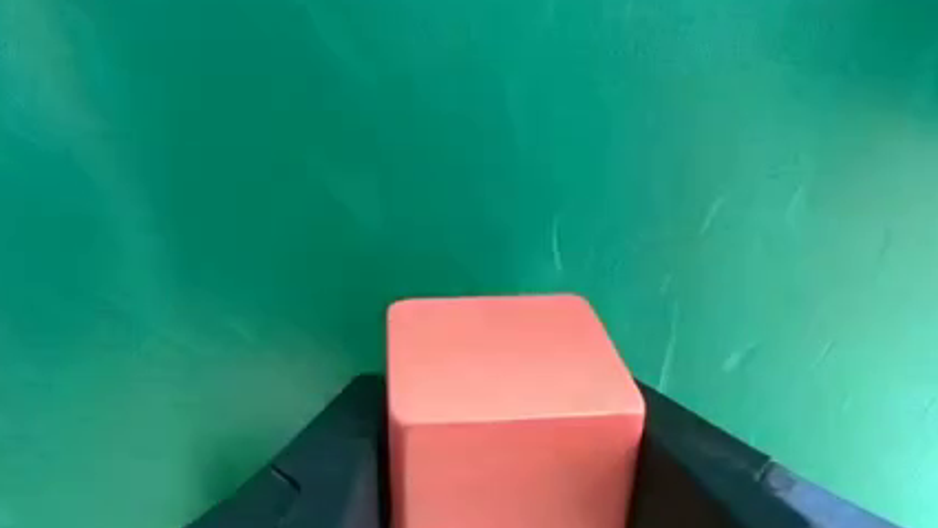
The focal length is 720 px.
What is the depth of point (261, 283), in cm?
11.8
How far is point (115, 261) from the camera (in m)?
0.113
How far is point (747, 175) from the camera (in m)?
0.129
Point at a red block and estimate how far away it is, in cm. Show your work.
Position in the image: (515, 394)
Opposite edges: (393, 494), (627, 494)
Size in pixels = 627 - 393 = 234 px
Real size ≈ 2.8 cm
Distance = focal length × real size / size in pixels = 720 × 2.8 / 234 = 8.6 cm
